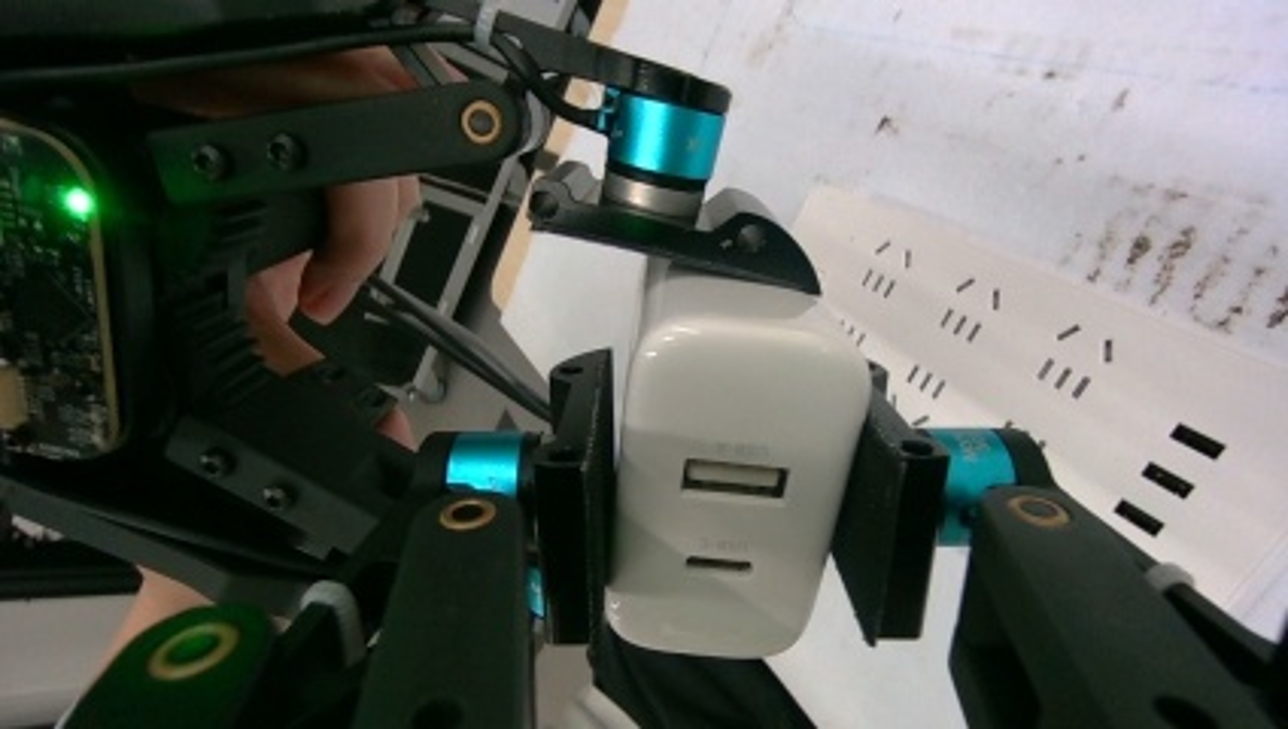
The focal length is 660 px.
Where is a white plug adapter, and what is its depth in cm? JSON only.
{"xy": [748, 381], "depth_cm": 8.2}
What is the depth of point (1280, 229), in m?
0.208
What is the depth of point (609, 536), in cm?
9.1
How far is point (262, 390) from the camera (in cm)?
11.9
